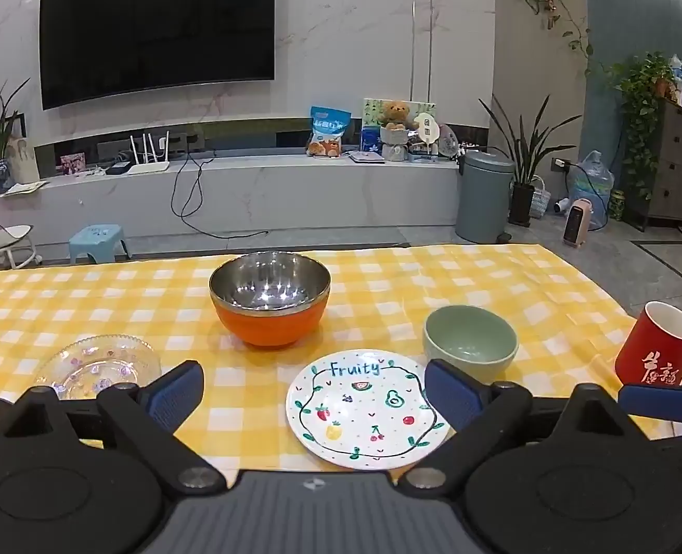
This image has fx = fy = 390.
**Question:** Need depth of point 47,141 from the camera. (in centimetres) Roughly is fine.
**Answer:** 153 cm

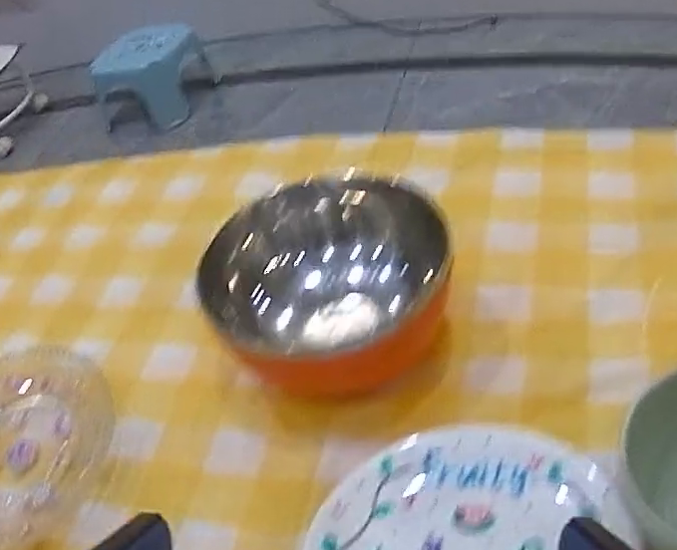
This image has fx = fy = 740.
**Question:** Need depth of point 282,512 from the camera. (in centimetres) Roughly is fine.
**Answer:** 34 cm

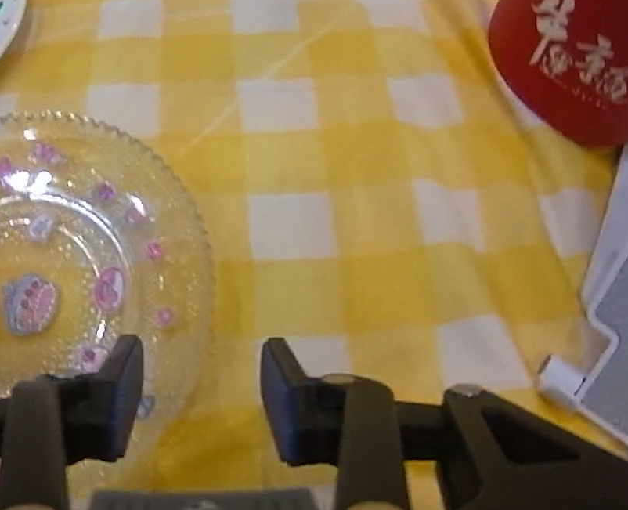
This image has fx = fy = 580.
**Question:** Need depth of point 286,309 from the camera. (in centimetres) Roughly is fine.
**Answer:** 20 cm

